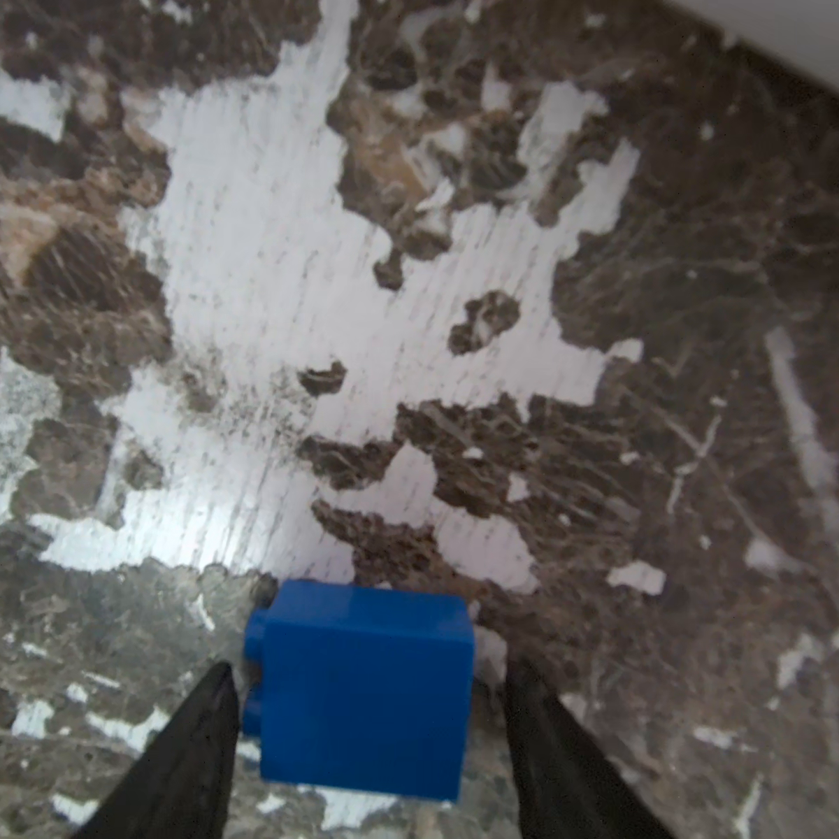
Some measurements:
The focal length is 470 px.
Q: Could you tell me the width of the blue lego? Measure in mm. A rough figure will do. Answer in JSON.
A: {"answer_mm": 39}
